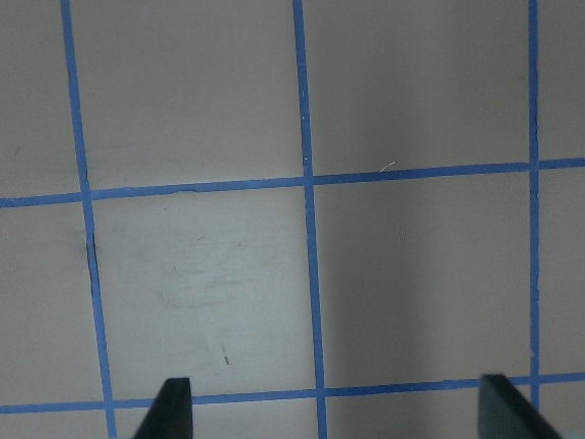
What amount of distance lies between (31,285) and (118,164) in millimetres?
167

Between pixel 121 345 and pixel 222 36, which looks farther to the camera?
pixel 121 345

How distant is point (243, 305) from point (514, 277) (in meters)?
0.299

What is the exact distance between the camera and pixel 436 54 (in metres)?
0.486

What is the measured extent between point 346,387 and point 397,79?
34.1 centimetres

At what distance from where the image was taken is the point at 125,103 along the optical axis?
19.57 inches

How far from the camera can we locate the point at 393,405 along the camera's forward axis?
531mm

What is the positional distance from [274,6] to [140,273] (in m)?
0.318

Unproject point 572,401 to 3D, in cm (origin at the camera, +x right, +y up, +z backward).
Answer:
(31.6, -20.6, -52.7)

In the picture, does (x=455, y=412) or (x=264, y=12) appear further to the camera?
(x=455, y=412)

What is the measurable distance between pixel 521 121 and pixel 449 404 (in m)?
0.321

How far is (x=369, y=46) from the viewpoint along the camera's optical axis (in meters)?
0.486

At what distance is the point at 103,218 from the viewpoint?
20.15 inches

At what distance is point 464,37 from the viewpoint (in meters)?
0.483

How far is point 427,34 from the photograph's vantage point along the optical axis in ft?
1.587

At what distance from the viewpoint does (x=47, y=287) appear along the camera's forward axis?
20.54 inches

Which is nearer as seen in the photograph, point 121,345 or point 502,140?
point 502,140

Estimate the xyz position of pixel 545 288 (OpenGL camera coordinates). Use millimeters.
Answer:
(278, -75, -512)

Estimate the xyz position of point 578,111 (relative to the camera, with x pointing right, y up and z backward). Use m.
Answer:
(0.301, 0.114, -0.490)

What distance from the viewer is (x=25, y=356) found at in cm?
53.1

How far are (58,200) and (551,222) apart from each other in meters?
0.534
